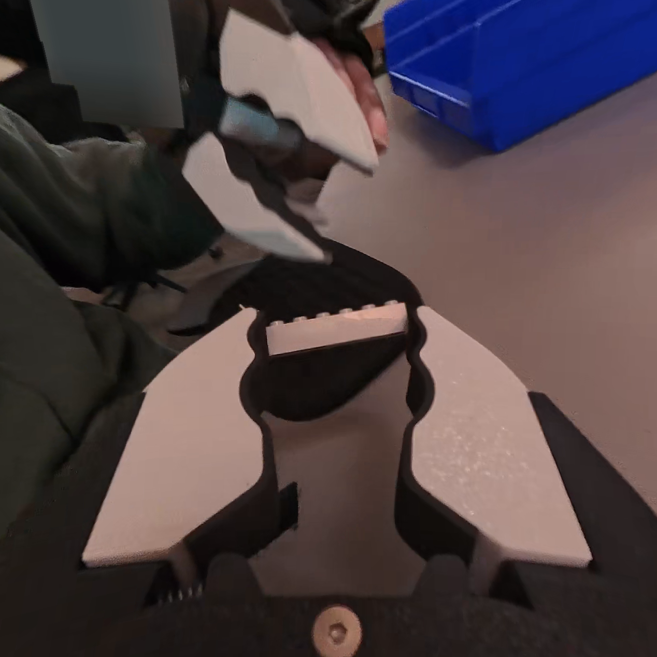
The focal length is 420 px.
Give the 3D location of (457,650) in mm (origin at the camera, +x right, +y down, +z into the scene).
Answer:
(15, 37, 47)

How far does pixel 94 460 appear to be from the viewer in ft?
0.25

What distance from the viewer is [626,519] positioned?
0.211ft

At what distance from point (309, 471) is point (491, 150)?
307 millimetres

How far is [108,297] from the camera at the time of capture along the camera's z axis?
81.67 inches

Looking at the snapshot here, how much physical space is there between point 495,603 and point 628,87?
43.9 centimetres

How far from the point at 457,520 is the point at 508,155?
0.36 m

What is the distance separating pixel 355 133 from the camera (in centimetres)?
14.5

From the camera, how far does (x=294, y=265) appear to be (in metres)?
0.34

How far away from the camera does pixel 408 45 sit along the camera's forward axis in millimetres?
466

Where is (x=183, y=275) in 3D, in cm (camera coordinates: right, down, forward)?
(-70.3, -25.6, 206.0)

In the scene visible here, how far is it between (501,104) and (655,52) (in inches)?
5.08

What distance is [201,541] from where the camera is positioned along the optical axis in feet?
0.21

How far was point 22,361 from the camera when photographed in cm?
24.2

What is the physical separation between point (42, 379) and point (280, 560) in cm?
17.3

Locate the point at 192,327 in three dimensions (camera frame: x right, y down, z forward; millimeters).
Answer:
(-149, -1, 464)

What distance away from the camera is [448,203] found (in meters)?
0.34

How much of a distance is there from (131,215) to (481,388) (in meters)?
0.37
